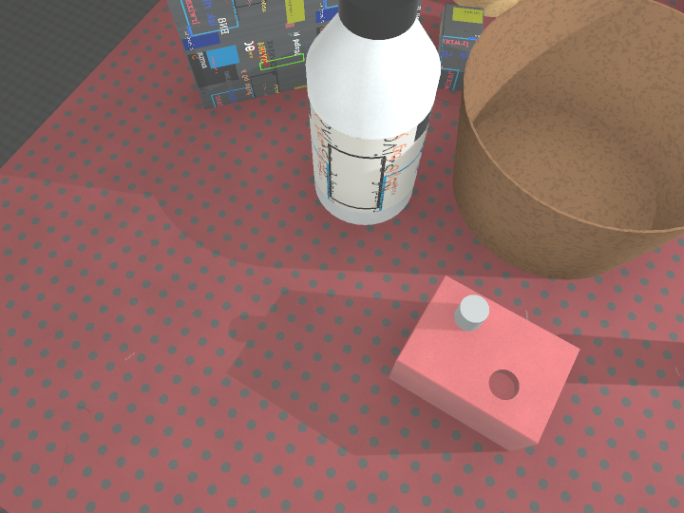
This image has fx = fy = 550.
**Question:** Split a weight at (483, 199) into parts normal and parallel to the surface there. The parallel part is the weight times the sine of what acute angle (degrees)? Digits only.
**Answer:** 83

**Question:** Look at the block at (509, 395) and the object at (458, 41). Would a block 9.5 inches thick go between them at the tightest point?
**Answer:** no

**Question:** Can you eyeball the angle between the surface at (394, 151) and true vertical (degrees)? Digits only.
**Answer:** 0

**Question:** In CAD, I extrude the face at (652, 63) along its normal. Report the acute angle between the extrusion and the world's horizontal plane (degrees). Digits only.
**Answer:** 7

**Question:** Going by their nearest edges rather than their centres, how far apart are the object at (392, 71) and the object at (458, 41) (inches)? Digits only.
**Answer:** 2.1

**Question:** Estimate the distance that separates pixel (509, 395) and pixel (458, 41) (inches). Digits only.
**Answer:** 8.6

